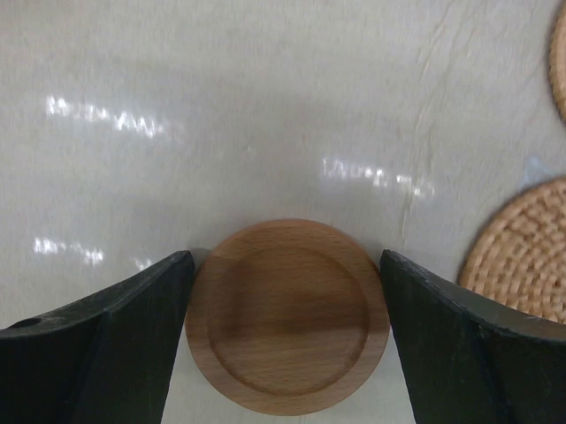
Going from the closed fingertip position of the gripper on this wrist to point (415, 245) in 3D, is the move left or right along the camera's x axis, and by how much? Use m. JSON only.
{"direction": "right", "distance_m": 0.056}

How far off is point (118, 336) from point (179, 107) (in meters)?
0.094

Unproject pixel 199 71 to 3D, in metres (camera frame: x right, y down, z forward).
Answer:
(-0.036, -0.059, 0.139)

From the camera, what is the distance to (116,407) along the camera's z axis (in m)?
0.084

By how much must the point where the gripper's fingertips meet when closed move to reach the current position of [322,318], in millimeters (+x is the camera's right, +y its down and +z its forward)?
(15, 26, 1)

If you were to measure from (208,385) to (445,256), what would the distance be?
0.125 m

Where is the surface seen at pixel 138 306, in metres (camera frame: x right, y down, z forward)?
(-0.042, 0.025, 0.096)

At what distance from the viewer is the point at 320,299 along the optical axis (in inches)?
5.89

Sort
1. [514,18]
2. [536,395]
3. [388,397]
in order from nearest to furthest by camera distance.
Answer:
[536,395]
[514,18]
[388,397]

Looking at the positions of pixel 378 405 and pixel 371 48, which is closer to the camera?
pixel 371 48

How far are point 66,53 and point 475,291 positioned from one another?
19.8 cm

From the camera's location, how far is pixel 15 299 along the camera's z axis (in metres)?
0.155

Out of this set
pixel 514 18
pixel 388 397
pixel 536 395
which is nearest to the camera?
pixel 536 395

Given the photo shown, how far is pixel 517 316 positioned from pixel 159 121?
5.43 inches

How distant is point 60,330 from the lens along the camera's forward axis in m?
0.066

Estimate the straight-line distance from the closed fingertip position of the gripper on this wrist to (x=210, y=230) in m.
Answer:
0.035

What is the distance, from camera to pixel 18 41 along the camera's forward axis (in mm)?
136

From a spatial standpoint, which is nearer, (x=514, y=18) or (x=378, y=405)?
(x=514, y=18)

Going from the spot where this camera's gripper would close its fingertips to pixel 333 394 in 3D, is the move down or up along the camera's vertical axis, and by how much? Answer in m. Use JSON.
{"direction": "down", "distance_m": 0.060}

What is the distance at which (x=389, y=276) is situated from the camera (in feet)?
0.450

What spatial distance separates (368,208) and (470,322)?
0.257 ft

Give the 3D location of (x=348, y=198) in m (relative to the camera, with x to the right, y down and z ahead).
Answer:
(0.025, -0.008, 0.149)

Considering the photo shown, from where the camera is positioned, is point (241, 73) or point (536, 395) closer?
point (536, 395)

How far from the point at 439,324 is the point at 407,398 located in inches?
3.81

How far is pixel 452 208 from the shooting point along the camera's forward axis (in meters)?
0.150

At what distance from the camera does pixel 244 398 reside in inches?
6.01

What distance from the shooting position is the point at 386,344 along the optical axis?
6.33 inches
